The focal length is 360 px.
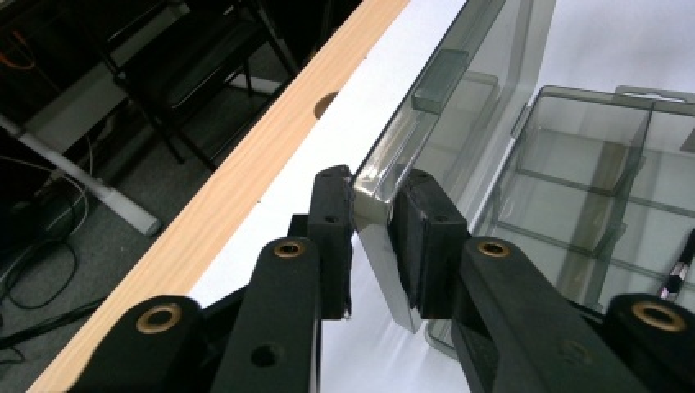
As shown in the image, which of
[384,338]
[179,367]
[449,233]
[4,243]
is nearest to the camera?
[179,367]

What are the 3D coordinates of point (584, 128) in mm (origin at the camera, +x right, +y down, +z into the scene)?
(175, -50, 261)

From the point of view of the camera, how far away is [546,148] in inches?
10.62

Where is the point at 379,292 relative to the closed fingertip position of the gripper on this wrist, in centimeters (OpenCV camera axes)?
(1.2, 6.4, 13.4)

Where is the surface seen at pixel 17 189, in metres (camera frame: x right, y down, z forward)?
(-1.356, -0.031, 1.450)

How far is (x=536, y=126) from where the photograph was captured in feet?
0.918

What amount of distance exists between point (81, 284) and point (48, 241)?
301 mm

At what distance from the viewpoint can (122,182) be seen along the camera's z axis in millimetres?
1486

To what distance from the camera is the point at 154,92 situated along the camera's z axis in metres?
0.970

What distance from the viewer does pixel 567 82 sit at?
11.79 inches

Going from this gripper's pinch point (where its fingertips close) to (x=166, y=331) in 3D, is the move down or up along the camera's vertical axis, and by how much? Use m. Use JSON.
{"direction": "down", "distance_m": 0.020}

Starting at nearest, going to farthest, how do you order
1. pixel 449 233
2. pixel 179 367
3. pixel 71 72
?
pixel 179 367, pixel 449 233, pixel 71 72

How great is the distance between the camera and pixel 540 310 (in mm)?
58

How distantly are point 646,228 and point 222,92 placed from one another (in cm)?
174.1

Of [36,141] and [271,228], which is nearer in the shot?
[271,228]

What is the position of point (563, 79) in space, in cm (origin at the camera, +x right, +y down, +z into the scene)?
(18.5, -10.0, 30.2)

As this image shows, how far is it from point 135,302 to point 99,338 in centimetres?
4.1

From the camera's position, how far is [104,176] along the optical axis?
1546mm

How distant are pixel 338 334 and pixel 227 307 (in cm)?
18.3

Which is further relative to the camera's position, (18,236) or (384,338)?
(18,236)

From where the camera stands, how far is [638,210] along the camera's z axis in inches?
8.84

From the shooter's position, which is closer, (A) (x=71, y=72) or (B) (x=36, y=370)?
(B) (x=36, y=370)

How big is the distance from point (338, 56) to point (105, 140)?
1.694 m

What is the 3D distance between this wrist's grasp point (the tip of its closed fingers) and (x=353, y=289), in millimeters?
154

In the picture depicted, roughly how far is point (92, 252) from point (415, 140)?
1.551 metres

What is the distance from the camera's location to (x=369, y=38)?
462 mm

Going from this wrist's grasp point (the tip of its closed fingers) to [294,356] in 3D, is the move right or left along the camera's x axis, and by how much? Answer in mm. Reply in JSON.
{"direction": "left", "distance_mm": 17}
